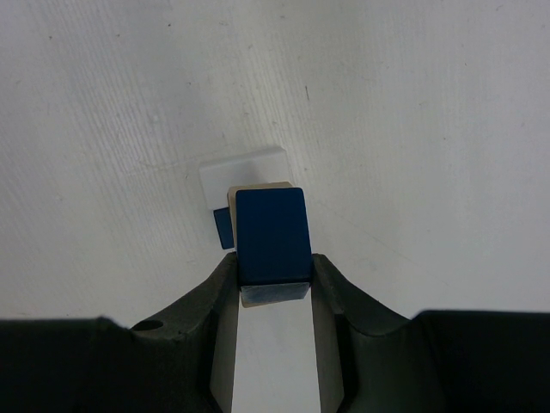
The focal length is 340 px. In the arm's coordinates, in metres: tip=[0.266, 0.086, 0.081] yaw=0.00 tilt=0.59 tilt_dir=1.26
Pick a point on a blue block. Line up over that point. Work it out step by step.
Blue block: pixel (273, 247)
Going straight down, the gripper lands at: (278, 252)
Gap right in the image ~ -0.004 m
Gap up in the image ~ 0.009 m
Image right, in the arm's axes = (cos(yaw), sin(yaw)) = (cos(0.00), sin(0.00)) = (1.000, 0.000)
Image up, in the arm's axes = (-sin(yaw), cos(yaw)) = (0.000, 1.000)
Move = gap right * image right + gap up * image up = -0.004 * (1.000, 0.000) + 0.009 * (0.000, 1.000) = (-0.004, 0.009) m
Target = tip + move = (0.266, 0.086) + (-0.004, 0.009) = (0.262, 0.095) m
Distance to move = sqrt((-0.004)**2 + 0.009**2) = 0.010 m
Already lined up (within 0.02 m)? 0.010 < 0.02, so yes
